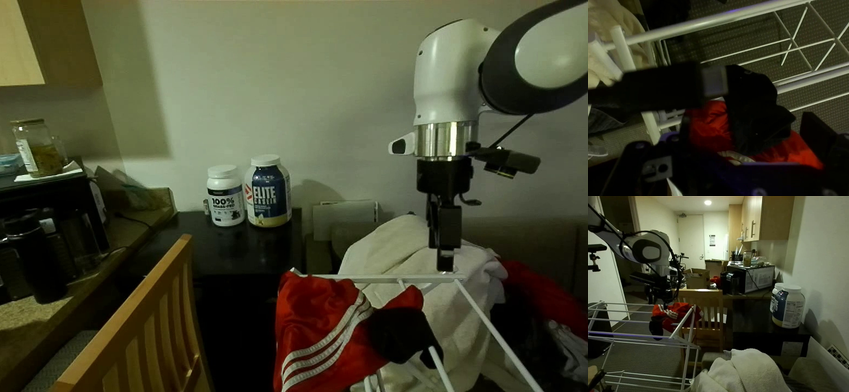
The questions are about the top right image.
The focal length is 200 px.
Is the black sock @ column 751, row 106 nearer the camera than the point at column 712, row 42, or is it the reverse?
black sock @ column 751, row 106
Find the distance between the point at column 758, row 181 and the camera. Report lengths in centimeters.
7.6
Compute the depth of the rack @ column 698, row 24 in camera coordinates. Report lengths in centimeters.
24.1
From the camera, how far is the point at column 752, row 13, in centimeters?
25.4
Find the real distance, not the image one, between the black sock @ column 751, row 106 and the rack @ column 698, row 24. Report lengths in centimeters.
13.2
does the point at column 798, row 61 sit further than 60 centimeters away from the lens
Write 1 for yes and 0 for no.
1
